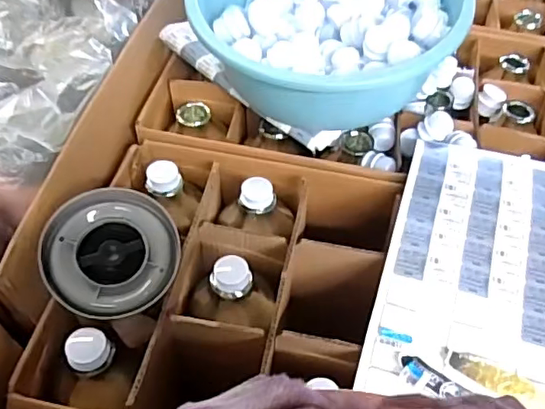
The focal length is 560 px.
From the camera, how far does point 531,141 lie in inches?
29.95

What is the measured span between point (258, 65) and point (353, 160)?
0.197 m

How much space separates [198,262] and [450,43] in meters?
0.403

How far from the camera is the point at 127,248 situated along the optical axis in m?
0.609

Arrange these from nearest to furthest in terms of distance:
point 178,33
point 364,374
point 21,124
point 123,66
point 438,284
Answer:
point 364,374
point 438,284
point 21,124
point 123,66
point 178,33

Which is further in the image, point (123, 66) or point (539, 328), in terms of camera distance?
point (123, 66)

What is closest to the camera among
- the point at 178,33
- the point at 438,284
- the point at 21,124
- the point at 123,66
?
the point at 438,284

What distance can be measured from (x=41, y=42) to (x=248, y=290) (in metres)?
0.466

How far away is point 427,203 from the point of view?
2.213ft

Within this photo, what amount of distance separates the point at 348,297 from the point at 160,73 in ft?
1.416

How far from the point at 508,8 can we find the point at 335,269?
66.6cm

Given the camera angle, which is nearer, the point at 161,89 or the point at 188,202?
the point at 188,202

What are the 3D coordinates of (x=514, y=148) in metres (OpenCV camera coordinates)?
(0.336, -0.077, 0.765)

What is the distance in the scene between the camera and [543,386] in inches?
21.17

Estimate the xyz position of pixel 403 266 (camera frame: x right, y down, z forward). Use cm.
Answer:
(14.8, 7.0, 62.7)

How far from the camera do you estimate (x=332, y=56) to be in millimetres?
720

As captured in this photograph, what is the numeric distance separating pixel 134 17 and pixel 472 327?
0.622 metres

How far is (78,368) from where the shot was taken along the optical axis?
560 mm

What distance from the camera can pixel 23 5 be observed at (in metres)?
0.854

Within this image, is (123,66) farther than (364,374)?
Yes

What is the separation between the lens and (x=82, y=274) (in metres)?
0.593

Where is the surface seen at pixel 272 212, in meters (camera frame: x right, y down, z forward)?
(0.001, 0.011, 0.730)

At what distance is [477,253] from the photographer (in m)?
0.637
